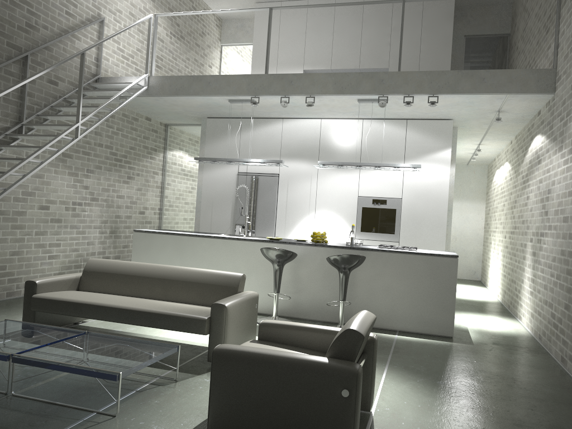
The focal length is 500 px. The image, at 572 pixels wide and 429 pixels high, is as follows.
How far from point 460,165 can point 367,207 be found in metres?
6.11

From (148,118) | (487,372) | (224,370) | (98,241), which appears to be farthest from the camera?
(148,118)

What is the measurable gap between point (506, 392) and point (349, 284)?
2.48 m

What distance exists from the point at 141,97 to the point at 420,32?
575 cm

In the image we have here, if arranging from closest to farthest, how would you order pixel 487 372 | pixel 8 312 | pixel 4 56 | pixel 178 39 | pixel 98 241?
pixel 487 372 → pixel 8 312 → pixel 4 56 → pixel 98 241 → pixel 178 39

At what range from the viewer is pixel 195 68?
35.8 feet

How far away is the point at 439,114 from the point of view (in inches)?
294

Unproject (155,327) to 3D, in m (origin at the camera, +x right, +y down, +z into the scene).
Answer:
(-1.12, 0.97, 4.25)

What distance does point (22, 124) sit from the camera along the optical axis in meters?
6.34

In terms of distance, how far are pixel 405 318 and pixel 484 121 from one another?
11.9 feet

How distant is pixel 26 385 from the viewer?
3451mm

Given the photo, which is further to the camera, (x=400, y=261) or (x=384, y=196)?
(x=384, y=196)

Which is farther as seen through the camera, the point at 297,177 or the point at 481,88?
the point at 297,177

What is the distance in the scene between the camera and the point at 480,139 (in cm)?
934

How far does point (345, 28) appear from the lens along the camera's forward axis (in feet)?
34.1

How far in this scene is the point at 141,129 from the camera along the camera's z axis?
9.04 m

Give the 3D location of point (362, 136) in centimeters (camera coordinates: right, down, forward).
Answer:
(125, -127, 810)

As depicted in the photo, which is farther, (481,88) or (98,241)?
(98,241)

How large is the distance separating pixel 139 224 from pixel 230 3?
5.47 meters

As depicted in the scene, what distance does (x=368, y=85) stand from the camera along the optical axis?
21.6 ft

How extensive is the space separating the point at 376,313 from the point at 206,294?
2305 mm

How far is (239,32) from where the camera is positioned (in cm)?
1192

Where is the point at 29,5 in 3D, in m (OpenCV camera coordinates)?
(-3.33, -2.71, 6.42)
